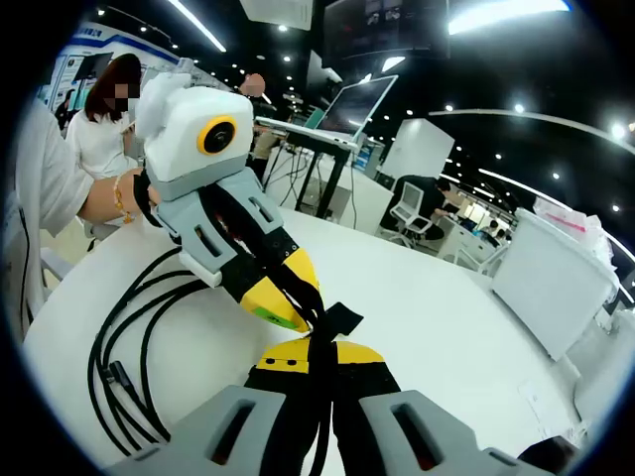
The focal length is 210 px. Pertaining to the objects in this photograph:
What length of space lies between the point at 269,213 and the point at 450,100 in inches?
172.31

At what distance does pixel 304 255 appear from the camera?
15.3 centimetres

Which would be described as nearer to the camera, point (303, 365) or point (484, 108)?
point (303, 365)

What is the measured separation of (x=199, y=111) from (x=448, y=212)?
3633 millimetres

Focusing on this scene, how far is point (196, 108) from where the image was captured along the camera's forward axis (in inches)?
3.25

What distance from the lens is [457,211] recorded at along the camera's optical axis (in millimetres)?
3169

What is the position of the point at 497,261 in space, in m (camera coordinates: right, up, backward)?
(1.819, -0.250, -1.714)

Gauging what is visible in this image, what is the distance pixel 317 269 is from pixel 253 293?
165 mm

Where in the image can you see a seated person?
(99, 128)

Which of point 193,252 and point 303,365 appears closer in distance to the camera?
point 303,365

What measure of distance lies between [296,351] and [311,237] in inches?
11.18

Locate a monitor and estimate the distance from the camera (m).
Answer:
(346, 110), 0.586 m

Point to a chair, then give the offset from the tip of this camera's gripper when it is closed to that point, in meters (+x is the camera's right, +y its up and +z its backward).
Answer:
(407, 209), offset (1.169, 0.483, -2.859)

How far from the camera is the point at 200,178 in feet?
0.395

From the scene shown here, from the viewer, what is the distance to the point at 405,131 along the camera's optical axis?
14.570 ft

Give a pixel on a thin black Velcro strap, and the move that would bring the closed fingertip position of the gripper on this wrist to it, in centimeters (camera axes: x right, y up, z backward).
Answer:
[339,320], offset (0.0, -3.0, -7.8)

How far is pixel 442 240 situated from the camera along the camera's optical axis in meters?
3.120

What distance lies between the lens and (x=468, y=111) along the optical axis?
2.670m

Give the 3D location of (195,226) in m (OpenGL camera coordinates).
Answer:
(-0.087, 0.008, -0.117)

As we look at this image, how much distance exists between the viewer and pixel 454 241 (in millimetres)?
2488

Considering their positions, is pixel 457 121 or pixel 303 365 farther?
pixel 457 121
